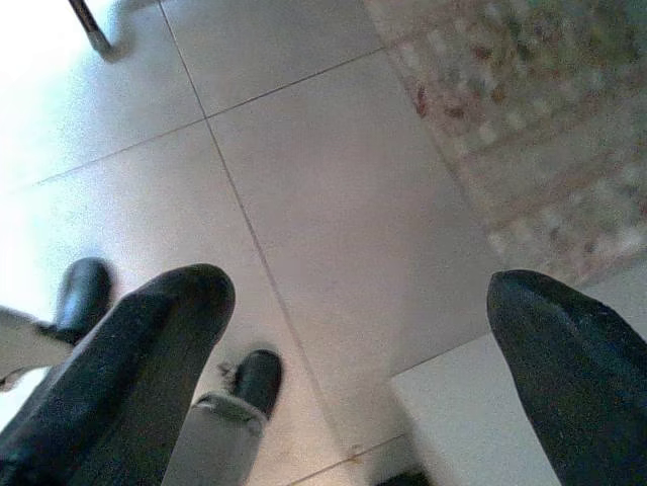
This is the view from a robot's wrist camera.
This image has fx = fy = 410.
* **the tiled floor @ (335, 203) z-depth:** 66.3 centimeters
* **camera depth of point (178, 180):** 64.2 centimeters
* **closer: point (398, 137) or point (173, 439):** point (173, 439)
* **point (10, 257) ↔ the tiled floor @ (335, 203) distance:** 51.1 centimeters
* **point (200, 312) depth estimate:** 8.5 centimeters
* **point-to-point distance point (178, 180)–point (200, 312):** 60.4 centimeters
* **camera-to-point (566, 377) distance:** 7.2 centimeters
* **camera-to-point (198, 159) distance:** 64.6 centimeters
